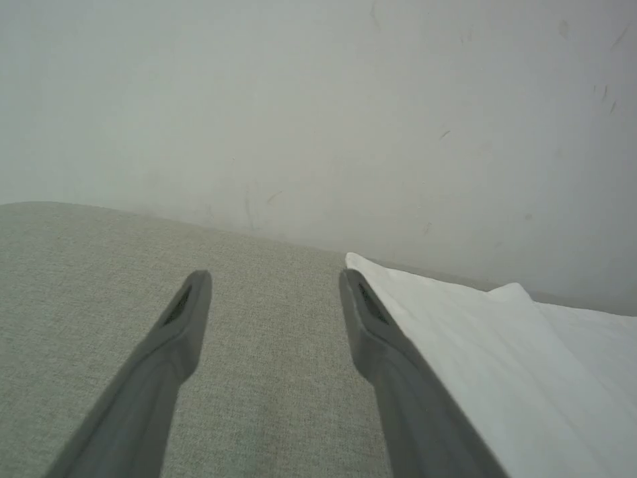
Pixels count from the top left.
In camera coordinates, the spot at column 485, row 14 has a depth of 14.0 inches.
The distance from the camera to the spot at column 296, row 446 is 6.5 inches.
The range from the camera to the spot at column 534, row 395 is 8.7 inches.
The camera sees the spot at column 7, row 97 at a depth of 16.1 inches.
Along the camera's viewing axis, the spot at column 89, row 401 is 6.3 inches out.
